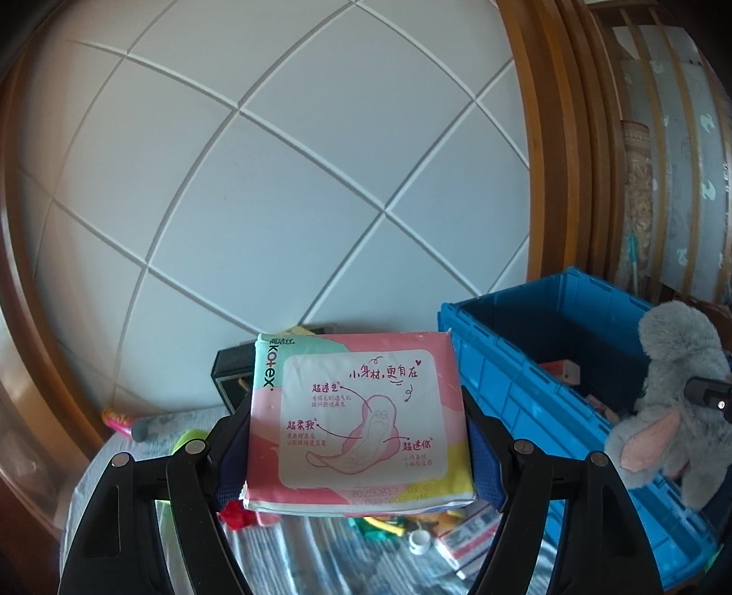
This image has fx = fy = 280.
how far away is the pink pad packet @ (357, 422) from the camera in this shot
Tell me briefly.

Roughly 0.086m from the viewpoint.

Need the farther of the spot at pixel (294, 415) and the crate @ (518, 390) from the camera. Tell me briefly.

The crate @ (518, 390) is more distant.

Depth estimate for the spot at pixel (352, 219), please. Tell me briefly.

The spot at pixel (352, 219) sits about 0.652m away.

Can you tell how far the spot at pixel (395, 470) is from the camera? Tell me briefly.

Roughly 0.079m.

Tell me if the spot at pixel (135, 414) is farther away than the spot at pixel (335, 136). Write 1 for yes and 0 for no.

1

